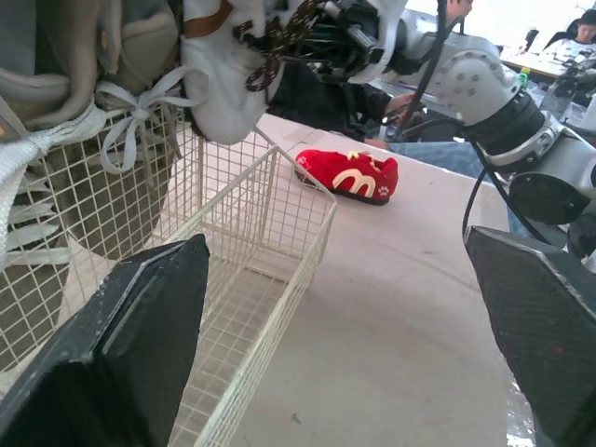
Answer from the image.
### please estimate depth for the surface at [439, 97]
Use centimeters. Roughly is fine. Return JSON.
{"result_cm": 32}

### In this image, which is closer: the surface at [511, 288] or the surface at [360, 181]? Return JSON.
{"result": "surface at [511, 288]"}

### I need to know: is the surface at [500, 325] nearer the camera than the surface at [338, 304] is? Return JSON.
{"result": true}

